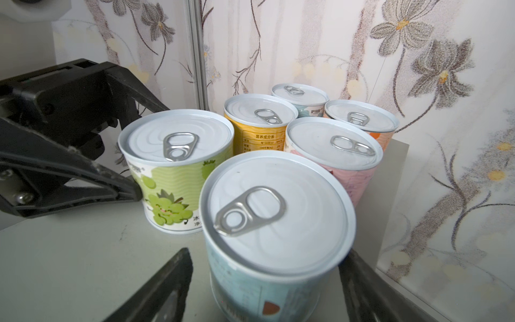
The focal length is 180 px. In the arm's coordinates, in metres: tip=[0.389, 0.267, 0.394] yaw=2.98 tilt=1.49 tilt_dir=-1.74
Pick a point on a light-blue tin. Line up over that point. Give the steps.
Light-blue tin: pixel (278, 215)
Where the gripper would land: (262, 258)
Gap right in the image ≈ 0.005 m
Gap up in the image ≈ 0.005 m
Image right, in the arm's axes = (cos(yaw), sin(yaw)) = (cos(2.98), sin(2.98)) = (-0.987, 0.161)
Image up, in the arm's axes = (-sin(yaw), cos(yaw)) = (-0.161, -0.987)
Move = gap right * image right + gap up * image up = 0.005 * (-0.987, 0.161) + 0.005 * (-0.161, -0.987) = (-0.006, -0.004) m
Target = tip + move = (0.389, 0.267) + (-0.006, -0.004) = (0.383, 0.263) m
Distance to move = sqrt((-0.006)^2 + (-0.004)^2) = 0.007 m
Lined up already (within 0.02 m)? 0.007 < 0.02, so yes
